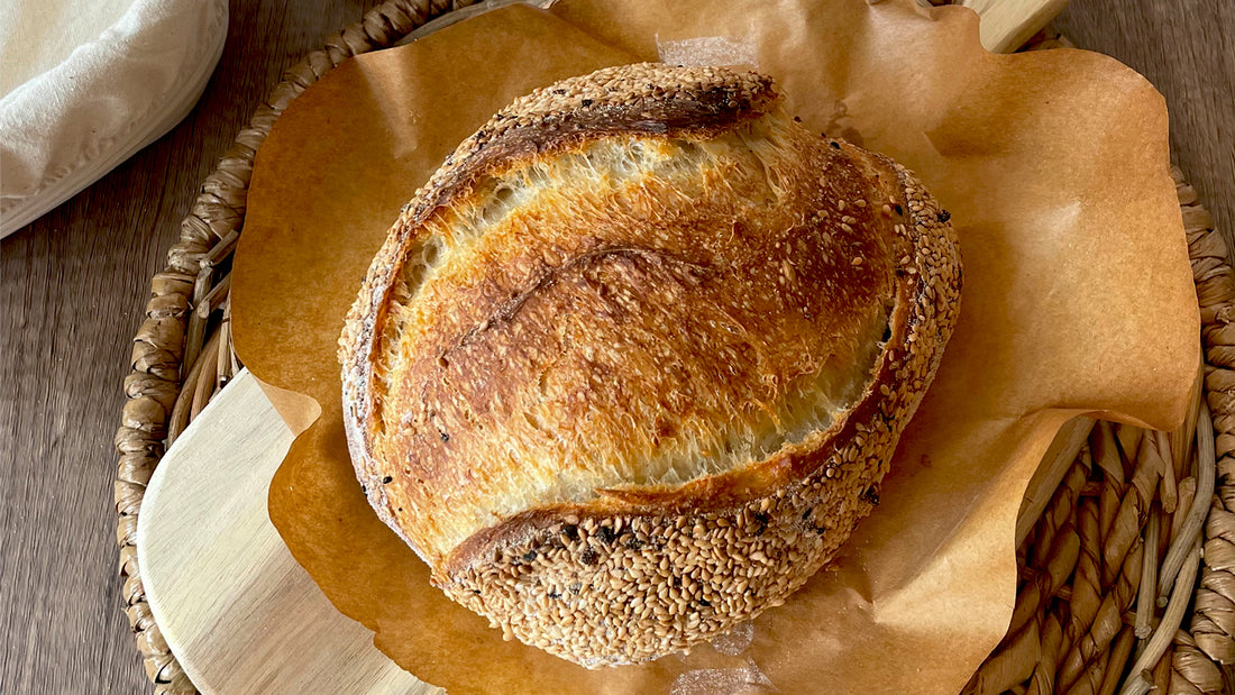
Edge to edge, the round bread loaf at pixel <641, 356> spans 8.5 inches.
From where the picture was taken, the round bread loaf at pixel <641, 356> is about 21.9 inches away.
